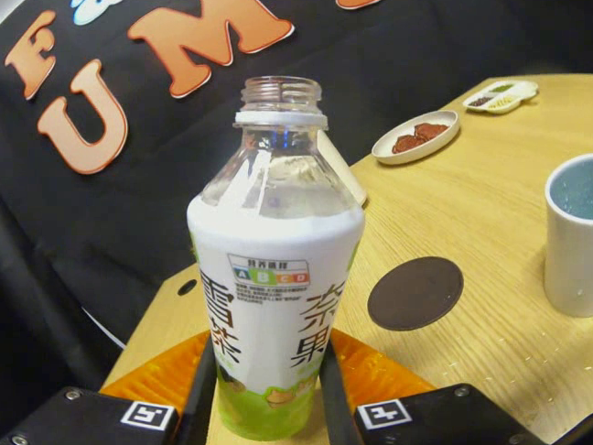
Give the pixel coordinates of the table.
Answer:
(500,363)

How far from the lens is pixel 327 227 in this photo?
8.1cm

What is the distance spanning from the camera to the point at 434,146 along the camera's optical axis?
0.450 m

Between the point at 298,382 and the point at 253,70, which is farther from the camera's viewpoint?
the point at 253,70

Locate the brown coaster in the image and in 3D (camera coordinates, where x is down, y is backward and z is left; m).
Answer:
(415, 293), at (0.074, -0.250, -0.109)

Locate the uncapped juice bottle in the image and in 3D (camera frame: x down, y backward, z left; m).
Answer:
(273, 298), at (0.026, -0.085, 0.007)

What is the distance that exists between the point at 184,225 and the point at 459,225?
60.1 cm

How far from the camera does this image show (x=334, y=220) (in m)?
0.083

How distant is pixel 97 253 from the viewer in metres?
0.695

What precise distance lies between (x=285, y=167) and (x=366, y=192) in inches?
16.14

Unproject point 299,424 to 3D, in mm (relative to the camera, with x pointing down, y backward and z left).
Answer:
(132, -134, -5)

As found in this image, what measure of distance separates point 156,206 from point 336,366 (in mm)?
665

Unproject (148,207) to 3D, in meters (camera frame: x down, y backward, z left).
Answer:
(-0.040, -0.663, 0.356)

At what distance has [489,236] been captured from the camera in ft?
0.807

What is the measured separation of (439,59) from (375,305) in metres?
0.718

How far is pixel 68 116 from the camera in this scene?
55.7 cm

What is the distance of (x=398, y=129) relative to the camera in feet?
1.901

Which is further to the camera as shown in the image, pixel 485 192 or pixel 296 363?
pixel 485 192

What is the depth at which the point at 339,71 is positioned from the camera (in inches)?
23.03

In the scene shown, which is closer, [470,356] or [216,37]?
[470,356]
